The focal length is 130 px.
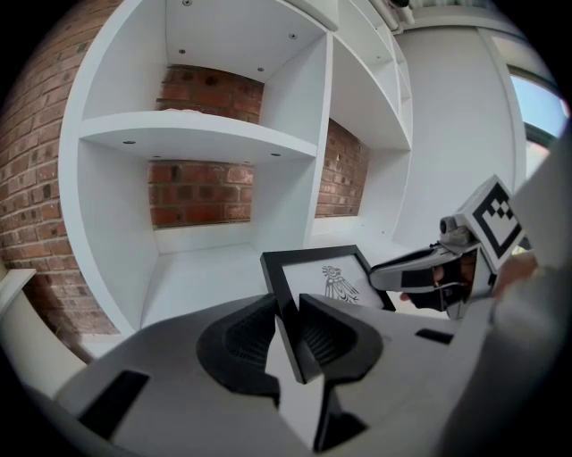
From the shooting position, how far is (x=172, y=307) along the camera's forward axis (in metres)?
0.157

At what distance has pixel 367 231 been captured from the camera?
2.482 ft

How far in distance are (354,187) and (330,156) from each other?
1.109 ft

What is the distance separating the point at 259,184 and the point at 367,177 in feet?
2.363

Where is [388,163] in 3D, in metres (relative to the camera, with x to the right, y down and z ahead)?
(0.575, -0.361, 0.606)

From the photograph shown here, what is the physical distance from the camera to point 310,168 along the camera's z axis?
176 millimetres

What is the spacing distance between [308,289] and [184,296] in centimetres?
21.3

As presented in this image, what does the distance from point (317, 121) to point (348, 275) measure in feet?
0.661

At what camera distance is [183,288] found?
199mm

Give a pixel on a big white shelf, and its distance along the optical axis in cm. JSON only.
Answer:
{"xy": [197, 134], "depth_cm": 9.8}

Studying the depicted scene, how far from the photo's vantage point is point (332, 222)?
647mm

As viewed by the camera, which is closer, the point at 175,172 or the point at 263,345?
the point at 263,345

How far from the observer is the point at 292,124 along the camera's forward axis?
193 millimetres

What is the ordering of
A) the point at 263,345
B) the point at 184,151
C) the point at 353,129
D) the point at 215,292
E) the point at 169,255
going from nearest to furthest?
the point at 263,345 < the point at 184,151 < the point at 215,292 < the point at 169,255 < the point at 353,129

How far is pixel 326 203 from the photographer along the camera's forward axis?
711mm

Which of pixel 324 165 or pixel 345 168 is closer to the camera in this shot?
pixel 324 165

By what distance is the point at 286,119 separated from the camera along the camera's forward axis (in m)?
0.203

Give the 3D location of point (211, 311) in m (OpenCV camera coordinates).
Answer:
(-0.044, 0.050, 0.067)

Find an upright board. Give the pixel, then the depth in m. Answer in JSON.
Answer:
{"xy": [317, 178], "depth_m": 0.178}
